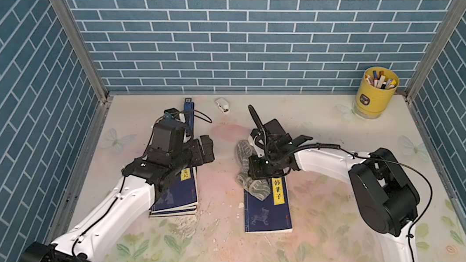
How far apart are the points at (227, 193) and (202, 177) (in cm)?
9.5
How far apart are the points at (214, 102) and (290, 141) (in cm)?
49.0
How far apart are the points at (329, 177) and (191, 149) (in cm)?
32.3
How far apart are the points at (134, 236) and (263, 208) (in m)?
0.36
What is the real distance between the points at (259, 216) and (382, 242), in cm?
38.5
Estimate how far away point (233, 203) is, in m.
0.95
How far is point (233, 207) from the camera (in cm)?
94.5
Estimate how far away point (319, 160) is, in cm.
66.6
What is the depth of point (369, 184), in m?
0.56
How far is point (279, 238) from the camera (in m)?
0.88
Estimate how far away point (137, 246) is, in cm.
86.9
